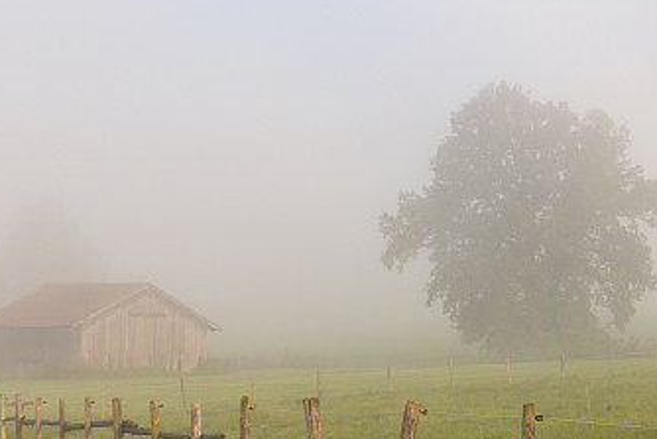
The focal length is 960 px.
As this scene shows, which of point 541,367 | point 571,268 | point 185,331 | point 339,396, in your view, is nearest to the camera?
point 339,396

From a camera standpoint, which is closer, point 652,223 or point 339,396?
point 339,396

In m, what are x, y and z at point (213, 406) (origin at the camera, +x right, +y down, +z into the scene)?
(-4.39, 7.47, 40.15)

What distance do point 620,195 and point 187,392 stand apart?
97.2ft

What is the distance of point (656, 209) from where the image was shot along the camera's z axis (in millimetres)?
61051

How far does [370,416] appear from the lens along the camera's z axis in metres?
30.1

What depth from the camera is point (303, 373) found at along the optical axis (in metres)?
59.8

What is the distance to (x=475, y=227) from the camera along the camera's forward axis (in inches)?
2415

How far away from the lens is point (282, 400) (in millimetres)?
39594

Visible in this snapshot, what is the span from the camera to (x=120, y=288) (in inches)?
2797

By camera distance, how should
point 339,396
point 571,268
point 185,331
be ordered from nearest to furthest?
point 339,396, point 571,268, point 185,331

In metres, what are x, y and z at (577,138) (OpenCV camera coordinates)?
(16.40, -5.28, 61.46)

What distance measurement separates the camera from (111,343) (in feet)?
223

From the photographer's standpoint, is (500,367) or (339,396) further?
(500,367)

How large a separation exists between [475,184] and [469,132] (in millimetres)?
4120

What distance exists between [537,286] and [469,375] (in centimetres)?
1418

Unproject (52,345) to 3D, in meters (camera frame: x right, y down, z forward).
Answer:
(-18.01, 8.39, 69.12)

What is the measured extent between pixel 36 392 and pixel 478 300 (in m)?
25.9

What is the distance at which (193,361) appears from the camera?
71790mm

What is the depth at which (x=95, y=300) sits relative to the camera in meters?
70.3

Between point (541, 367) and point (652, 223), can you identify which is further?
point (652, 223)

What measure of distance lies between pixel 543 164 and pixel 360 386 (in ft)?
80.0

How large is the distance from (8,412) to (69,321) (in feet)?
70.1
